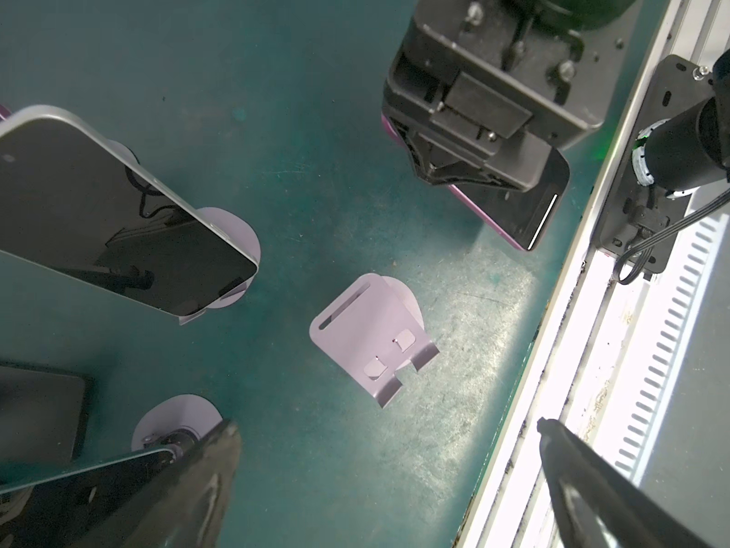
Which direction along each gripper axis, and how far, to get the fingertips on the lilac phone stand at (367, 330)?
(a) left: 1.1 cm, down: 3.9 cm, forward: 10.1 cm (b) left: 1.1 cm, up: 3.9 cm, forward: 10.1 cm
a
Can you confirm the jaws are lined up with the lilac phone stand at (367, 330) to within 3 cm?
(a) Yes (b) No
b
